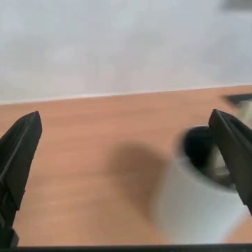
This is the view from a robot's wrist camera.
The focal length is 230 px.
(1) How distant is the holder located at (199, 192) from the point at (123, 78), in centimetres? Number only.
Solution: 57.6
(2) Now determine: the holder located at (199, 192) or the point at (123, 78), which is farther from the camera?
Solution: point at (123, 78)
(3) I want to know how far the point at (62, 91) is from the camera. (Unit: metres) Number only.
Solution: 0.814
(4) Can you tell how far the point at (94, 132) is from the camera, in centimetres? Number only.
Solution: 71.3
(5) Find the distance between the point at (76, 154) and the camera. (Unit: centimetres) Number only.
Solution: 63.0
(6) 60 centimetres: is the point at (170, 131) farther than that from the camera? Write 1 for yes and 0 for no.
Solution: 1
